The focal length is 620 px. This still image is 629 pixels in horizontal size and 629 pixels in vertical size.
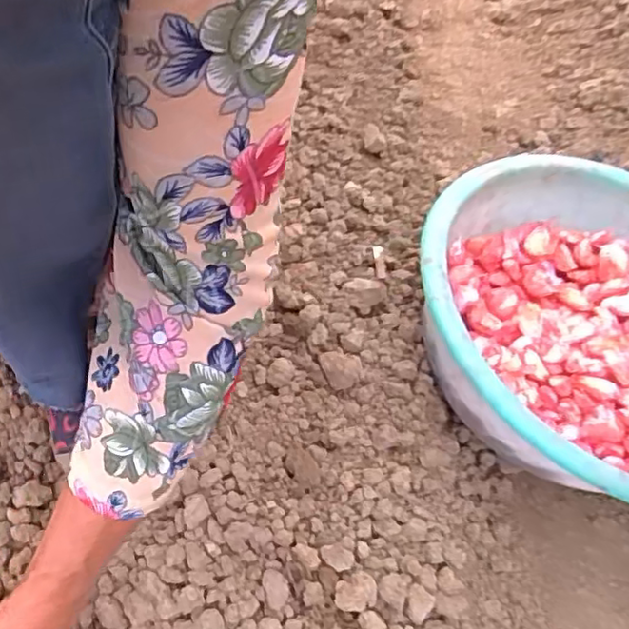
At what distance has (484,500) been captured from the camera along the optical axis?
554 millimetres

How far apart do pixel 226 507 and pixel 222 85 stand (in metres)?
0.341

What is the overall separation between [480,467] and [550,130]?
0.437 metres

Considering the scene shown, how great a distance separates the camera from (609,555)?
57.9 cm

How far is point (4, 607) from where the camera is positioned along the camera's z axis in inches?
11.72

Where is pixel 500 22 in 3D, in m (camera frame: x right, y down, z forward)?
(0.219, -0.377, 0.946)

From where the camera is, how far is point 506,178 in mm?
627

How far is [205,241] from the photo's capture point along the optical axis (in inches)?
9.82

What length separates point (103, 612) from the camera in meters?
0.408

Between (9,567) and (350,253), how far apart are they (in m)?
0.407

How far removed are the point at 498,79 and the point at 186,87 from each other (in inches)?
28.97

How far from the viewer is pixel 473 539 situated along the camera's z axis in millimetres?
523

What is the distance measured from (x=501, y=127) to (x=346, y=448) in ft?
1.568

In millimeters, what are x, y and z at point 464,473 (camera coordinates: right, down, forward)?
(113, 136, 552)

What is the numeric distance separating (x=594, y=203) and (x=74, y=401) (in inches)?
20.25

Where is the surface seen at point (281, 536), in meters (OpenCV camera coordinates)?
(-0.030, 0.170, 0.464)

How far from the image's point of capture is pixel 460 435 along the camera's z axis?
57.3 cm

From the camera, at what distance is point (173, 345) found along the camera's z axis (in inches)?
10.70
